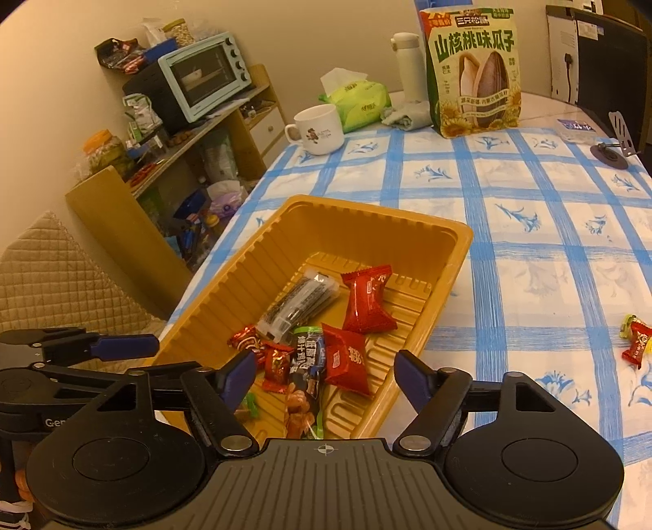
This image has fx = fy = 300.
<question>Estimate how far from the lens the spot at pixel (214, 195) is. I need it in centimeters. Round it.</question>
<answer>Roughly 109 centimeters from the viewpoint.</answer>
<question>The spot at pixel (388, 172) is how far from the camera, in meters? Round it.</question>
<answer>0.45 meters or so.</answer>
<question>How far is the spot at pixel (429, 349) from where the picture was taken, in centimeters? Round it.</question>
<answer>25 centimeters.</answer>
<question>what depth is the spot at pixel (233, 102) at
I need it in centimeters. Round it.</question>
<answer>It's about 102 centimeters away.</answer>
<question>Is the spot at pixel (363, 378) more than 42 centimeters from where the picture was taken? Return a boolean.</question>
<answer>False</answer>
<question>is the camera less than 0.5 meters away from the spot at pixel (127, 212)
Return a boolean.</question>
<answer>False</answer>
